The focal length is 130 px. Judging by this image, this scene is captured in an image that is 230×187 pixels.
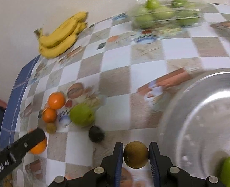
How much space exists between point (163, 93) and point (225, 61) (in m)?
0.141

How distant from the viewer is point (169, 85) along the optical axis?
0.644 feet

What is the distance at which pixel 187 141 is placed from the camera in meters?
0.144

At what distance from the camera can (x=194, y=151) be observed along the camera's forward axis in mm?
135

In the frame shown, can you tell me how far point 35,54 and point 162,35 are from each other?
0.611 meters

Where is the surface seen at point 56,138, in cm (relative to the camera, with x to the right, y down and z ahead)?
(-13.1, 9.1, 25.2)

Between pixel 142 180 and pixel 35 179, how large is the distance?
0.278 metres

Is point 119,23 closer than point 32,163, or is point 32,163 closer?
point 32,163

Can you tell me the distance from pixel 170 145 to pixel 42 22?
0.589m

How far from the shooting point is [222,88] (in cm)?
14.3

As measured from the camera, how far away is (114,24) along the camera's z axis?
36.4cm

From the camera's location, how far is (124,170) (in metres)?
0.165

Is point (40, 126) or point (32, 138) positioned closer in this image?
point (32, 138)

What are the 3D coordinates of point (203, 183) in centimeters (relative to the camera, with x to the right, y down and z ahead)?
(5.5, 5.6, 5.3)

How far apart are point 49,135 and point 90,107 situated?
5.15 inches

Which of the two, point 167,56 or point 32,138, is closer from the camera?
point 32,138

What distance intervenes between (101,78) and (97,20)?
28.7cm

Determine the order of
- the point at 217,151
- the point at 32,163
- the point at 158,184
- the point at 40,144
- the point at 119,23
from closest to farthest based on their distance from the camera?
the point at 158,184, the point at 217,151, the point at 40,144, the point at 32,163, the point at 119,23

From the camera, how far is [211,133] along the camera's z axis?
0.443 ft

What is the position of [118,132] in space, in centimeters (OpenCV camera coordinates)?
(0.4, 6.1, 19.8)

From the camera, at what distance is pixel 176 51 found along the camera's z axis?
222 mm

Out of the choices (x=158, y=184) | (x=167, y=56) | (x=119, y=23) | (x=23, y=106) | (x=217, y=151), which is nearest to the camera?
(x=158, y=184)

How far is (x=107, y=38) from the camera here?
0.334 metres
